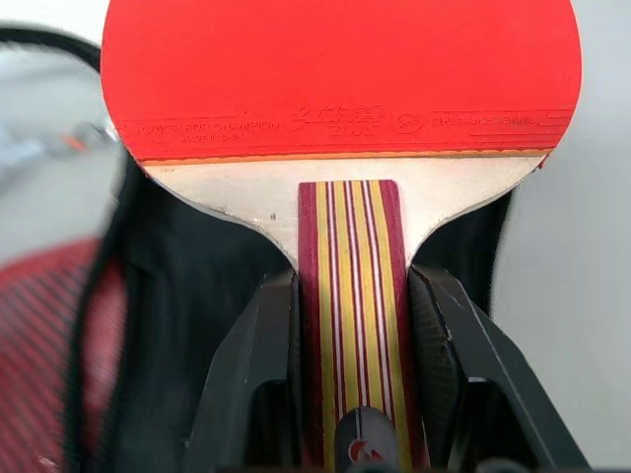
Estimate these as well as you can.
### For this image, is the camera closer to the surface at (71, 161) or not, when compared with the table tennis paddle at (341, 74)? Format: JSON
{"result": false}

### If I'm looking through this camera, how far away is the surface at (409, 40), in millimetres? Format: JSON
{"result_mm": 107}

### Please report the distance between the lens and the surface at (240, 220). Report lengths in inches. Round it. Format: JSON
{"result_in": 4}

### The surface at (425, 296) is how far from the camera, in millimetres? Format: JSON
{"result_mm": 76}

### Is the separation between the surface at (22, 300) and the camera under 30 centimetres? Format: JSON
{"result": true}

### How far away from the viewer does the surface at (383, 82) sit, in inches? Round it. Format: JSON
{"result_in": 4}

